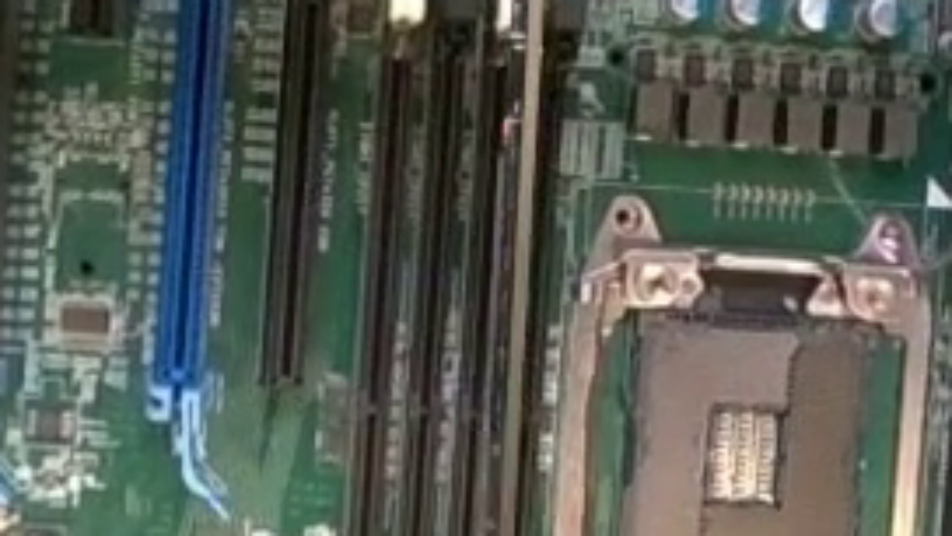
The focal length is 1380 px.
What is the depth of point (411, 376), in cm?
27.4
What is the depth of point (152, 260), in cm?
27.2
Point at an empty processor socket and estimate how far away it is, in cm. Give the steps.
Pixel: (757, 429)
Edge pixels: (637, 453), (854, 468)
Apparent size = √((854 - 637)² + (468 - 453)²) = 218 px
Actual size ≈ 4.6 cm
Depth = focal length × actual size / apparent size = 1380 × 4.6 / 218 = 29.1 cm
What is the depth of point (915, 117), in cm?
27.9
